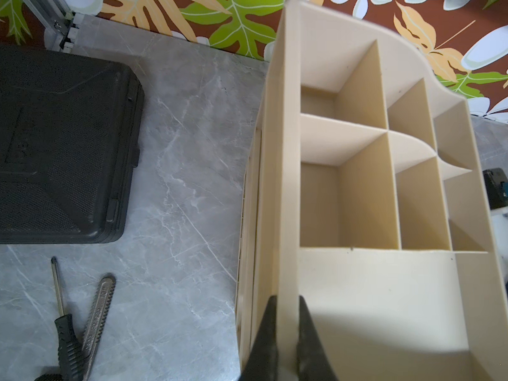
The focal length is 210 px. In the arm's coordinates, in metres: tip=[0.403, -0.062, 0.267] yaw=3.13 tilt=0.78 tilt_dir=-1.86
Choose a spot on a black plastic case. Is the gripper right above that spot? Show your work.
Black plastic case: pixel (62, 103)
Where the gripper would land: (241, 270)
Gap right in the picture ≈ -0.236 m
Gap up in the picture ≈ 0.192 m
Picture right, in the arm's axes = (cos(yaw), sin(yaw)) = (cos(3.13), sin(3.13)) = (-1.000, 0.012)
Picture up, in the arm's axes = (-sin(yaw), cos(yaw)) = (-0.012, -1.000)
Move = gap right · picture right + gap up · picture up = -0.236 · (-1.000, 0.012) + 0.192 · (-0.012, -1.000) = (0.234, -0.195) m
Goal = tip + move = (0.403, -0.062) + (0.234, -0.195) = (0.637, -0.257) m
Distance to move = √(0.234² + (-0.195)²) = 0.305 m
Lined up (within 0.02 m)? 0.305 ≥ 0.02, so no
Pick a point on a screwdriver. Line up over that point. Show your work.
Screwdriver: pixel (71, 360)
Where the gripper would land: (241, 270)
Gap right in the picture ≈ -0.192 m
Gap up in the picture ≈ -0.089 m
Picture right, in the arm's axes = (cos(yaw), sin(yaw)) = (cos(3.13), sin(3.13)) = (-1.000, 0.012)
Picture up, in the arm's axes = (-sin(yaw), cos(yaw)) = (-0.012, -1.000)
Move = gap right · picture right + gap up · picture up = -0.192 · (-1.000, 0.012) + (-0.089) · (-0.012, -1.000) = (0.193, 0.087) m
Goal = tip + move = (0.403, -0.062) + (0.193, 0.087) = (0.596, 0.025) m
Distance to move = √(0.193² + 0.087²) = 0.212 m
Lined up already (within 0.02 m)? 0.212 ≥ 0.02, so no
